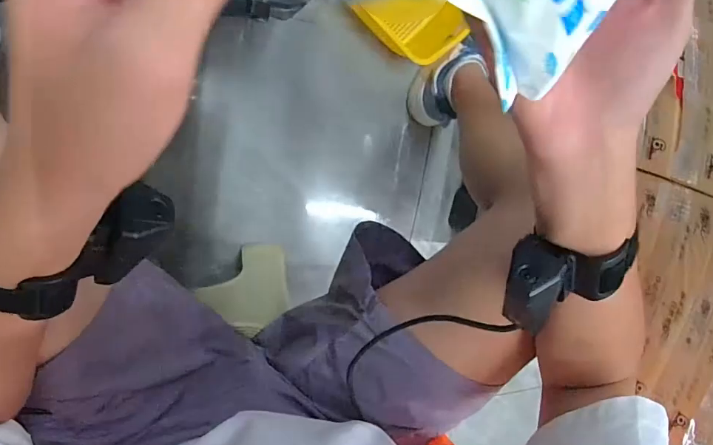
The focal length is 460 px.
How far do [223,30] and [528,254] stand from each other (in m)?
0.604

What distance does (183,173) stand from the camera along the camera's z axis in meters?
0.704

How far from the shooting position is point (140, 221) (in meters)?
0.202

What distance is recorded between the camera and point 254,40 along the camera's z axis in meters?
0.678

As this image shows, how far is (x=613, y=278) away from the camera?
24.9cm

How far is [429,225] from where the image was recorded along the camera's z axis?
3.023 ft

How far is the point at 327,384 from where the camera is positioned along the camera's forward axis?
449 mm

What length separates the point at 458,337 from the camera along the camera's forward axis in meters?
0.382

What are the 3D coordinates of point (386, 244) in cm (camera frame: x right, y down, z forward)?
(4.2, 2.9, 62.3)

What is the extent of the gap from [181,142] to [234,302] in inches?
11.08

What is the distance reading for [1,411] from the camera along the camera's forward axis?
208 millimetres

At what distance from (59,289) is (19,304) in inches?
0.86

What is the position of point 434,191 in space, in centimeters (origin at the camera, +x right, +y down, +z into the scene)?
(15.6, -6.1, 89.9)

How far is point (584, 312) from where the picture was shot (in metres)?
0.289

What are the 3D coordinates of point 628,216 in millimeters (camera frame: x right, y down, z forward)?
(166, -5, 239)
